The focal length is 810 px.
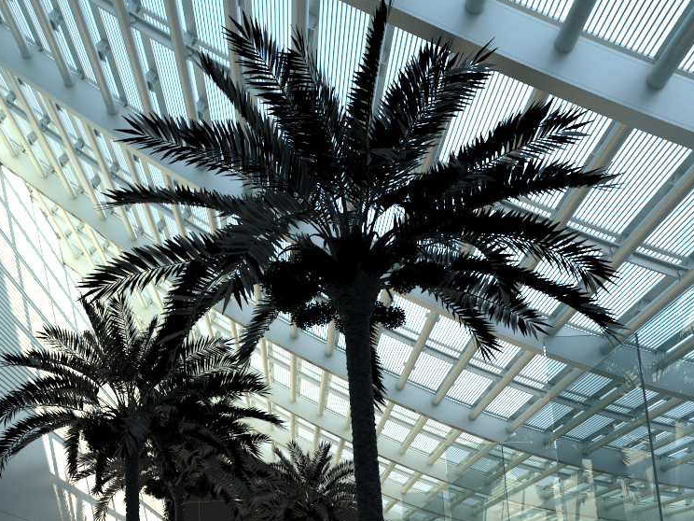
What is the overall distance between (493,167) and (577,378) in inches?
164

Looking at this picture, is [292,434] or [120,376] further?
[292,434]

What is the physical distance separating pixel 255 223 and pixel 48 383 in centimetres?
799

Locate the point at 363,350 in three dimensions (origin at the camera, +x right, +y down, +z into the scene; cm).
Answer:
(16, 86, 789)

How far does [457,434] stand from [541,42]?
45.9 feet

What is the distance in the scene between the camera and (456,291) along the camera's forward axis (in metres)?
9.47

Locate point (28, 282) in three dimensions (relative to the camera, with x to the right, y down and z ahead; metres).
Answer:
(-8.03, 0.52, 20.61)

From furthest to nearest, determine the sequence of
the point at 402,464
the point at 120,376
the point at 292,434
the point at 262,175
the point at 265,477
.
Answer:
the point at 292,434, the point at 402,464, the point at 265,477, the point at 120,376, the point at 262,175

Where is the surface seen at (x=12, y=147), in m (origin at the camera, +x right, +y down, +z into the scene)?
(-8.43, -2.80, 21.33)

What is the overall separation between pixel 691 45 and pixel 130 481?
31.8 feet

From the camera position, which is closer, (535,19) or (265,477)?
(535,19)

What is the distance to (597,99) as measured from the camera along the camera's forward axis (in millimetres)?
8624

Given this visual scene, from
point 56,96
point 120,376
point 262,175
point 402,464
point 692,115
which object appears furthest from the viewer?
point 402,464

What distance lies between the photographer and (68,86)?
15402mm

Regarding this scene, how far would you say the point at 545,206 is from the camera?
1166 cm

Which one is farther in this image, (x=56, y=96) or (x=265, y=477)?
(x=265, y=477)

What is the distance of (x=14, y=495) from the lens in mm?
13698

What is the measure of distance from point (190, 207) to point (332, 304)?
9705 mm

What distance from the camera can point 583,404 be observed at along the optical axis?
4309 mm

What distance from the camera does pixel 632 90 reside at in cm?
862

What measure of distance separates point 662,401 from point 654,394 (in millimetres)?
97

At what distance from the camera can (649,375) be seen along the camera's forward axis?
4308 millimetres

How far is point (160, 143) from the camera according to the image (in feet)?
25.8
